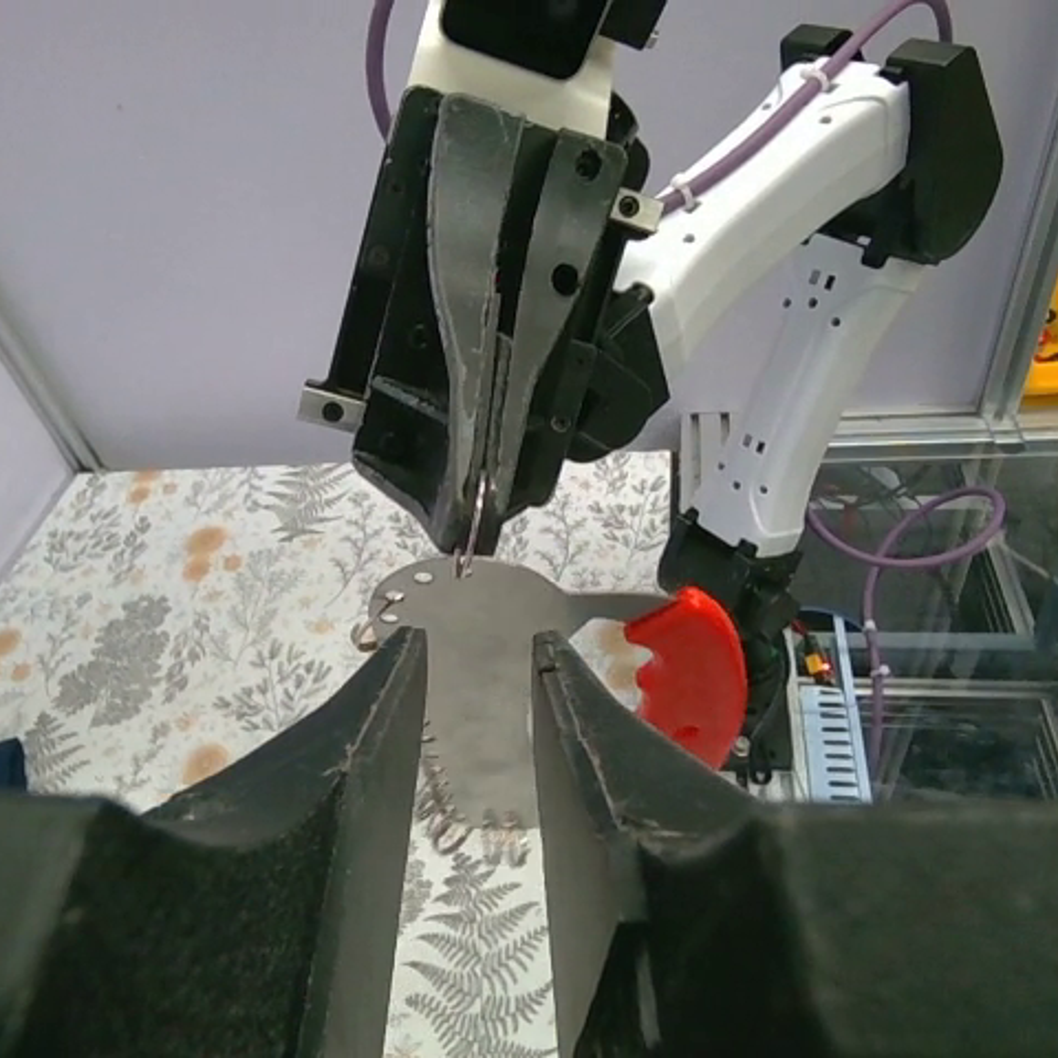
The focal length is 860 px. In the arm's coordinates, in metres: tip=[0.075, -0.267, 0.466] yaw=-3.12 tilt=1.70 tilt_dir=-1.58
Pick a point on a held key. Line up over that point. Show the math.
Held key: pixel (479, 686)
Where the gripper would land: (490, 731)
Offset right in the image ≈ -0.002 m
Offset up in the image ≈ 0.008 m
Image right, in the arm's axes = (cos(yaw), sin(yaw)) = (cos(-3.12), sin(-3.12)) = (-1.000, -0.022)
Image up, in the arm's axes = (-sin(yaw), cos(yaw)) = (0.022, -1.000)
Move = offset right · image right + offset up · image up = -0.002 · (-1.000, -0.022) + 0.008 · (0.022, -1.000) = (0.002, -0.008) m
Target = tip + move = (0.075, -0.267) + (0.002, -0.008) = (0.077, -0.275) m
Length of the move = √(0.002² + (-0.008)²) = 0.008 m
Lined up to begin with (within 0.02 m)? 0.008 < 0.02, so yes
